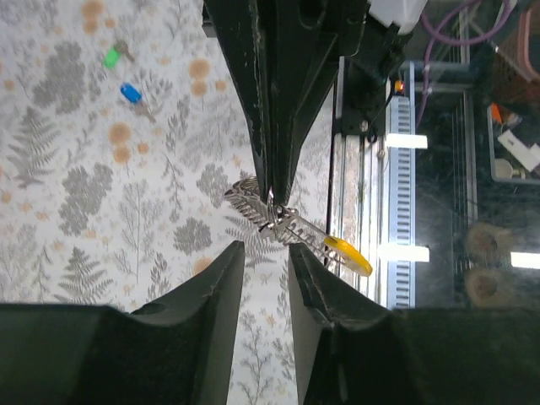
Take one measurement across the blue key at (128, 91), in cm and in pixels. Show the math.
Physical size ≈ 4.2 cm
Edge pixels: (122, 85), (138, 101)
Size in the image = √((138 - 122)² + (101 - 85)²) = 23 px
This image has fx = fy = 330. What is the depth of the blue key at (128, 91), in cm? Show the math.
Distance = focal length × physical size / size in the image = 330 × 4.2 / 23 = 60.3 cm
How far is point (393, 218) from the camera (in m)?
0.507
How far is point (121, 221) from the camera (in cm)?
53.4
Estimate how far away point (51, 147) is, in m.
0.573
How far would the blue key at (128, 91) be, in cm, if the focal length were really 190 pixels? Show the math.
Distance = focal length × physical size / size in the image = 190 × 4.2 / 23 = 34.7 cm
